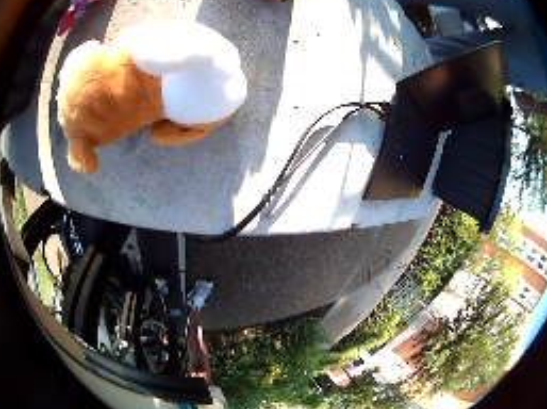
Q1. I need to know if the spot at pixel (x=407, y=286) is closer than 700 cm to the camera.
A1. Yes.

Q2. I need to know if the spot at pixel (x=386, y=226) is closer than 62 cm to the camera.
A2. No.

Q3. I need to know if the spot at pixel (x=411, y=158) is closer than 20 cm to the camera.
A3. No.

